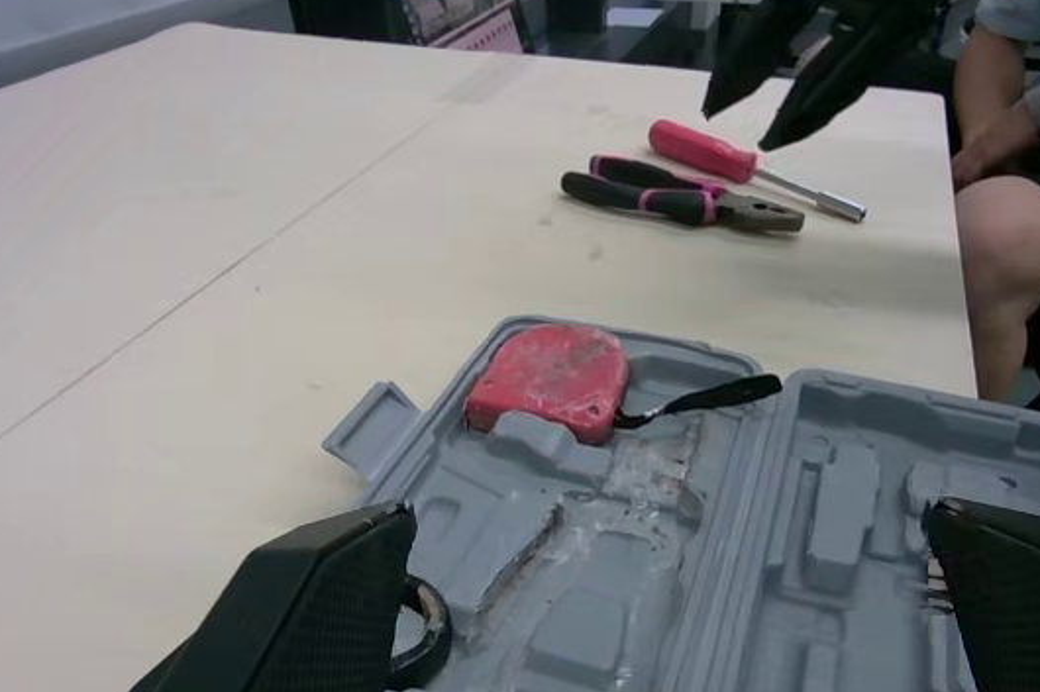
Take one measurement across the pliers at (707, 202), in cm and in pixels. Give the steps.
Physical span ≈ 15.6 cm
Endpoints: (567, 172), (803, 224)
Span in pixels = √((803 - 567)² + (224 - 172)²) = 242 px
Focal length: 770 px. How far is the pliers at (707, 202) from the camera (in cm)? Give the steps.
Distance from the camera = focal length · physical span / span in pixels = 770 · 15.6 / 242 = 49.6 cm
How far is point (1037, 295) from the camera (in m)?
0.83
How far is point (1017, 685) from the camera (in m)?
0.08
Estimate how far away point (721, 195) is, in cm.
48.1
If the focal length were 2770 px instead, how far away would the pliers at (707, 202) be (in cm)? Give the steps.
Distance from the camera = focal length · physical span / span in pixels = 2770 · 15.6 / 242 = 178.6 cm
